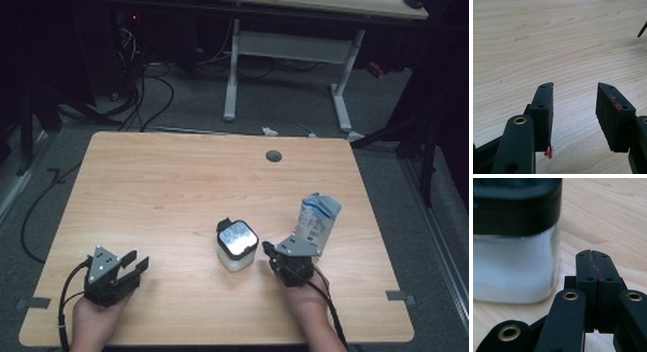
Report the depth value at the jar at 489,230. I need it in m. Just the number. 0.078
Which is closer: the spot at pixel 591,272, the spot at pixel 489,323? spot at pixel 591,272
What depth would a depth sensor at the camera report for the spot at pixel 529,291? I need it in m. Just the number. 0.125
Which is closer to the camera if you compare the spot at pixel 516,235 and the spot at pixel 567,238? spot at pixel 516,235
Distance from the spot at pixel 567,238 to the jar at 489,230? I need it in m. Just the number. 0.106
Please report the distance between the lens and the spot at pixel 496,310. I need it in m. Just the number. 0.132
Less than 0.076 meters from the camera: is that where the spot at pixel 520,281 is? (Y/N) N
